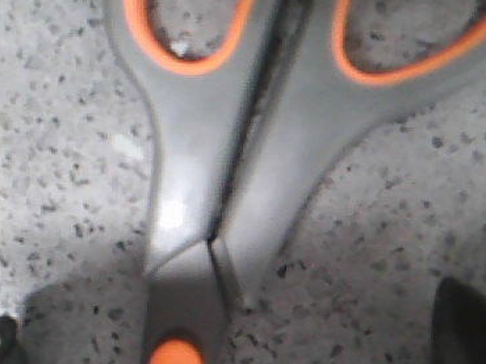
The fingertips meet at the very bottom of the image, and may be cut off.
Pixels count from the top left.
[request] how much do we shift the wrist sideways to center the fingers on the scissors at pixel (221,222)
[reply] Left 0.003 m.
[request] What's the lateral misalignment of the handle at pixel (326,104) relative to the jaws?
[reply] Right 0.016 m.
[request] how much further does the gripper need to advance to be level with the handle at pixel (326,104)
[reply] 0.020 m.
